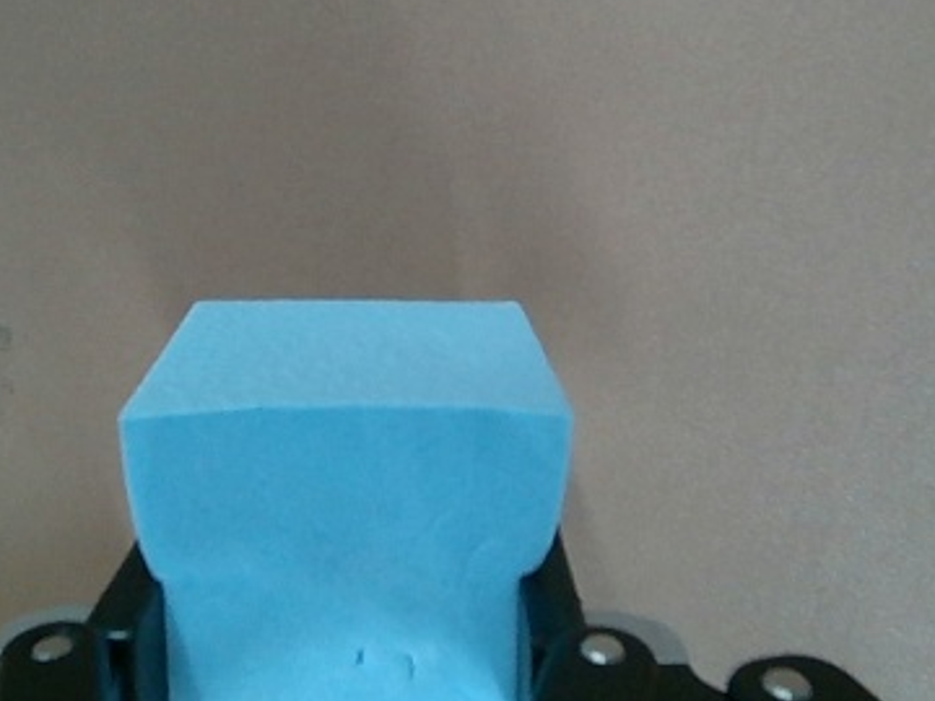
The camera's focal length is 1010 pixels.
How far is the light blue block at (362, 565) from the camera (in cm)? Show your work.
True size ~ 5.1 cm
Edges: (151, 565), (533, 565)
Apparent size = 533 - 151 = 382 px
Distance from the camera = focal length * true size / apparent size = 1010 * 5.1 / 382 = 13.5 cm
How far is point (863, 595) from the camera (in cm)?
21.5
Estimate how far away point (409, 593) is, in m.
0.13
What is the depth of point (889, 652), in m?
0.21
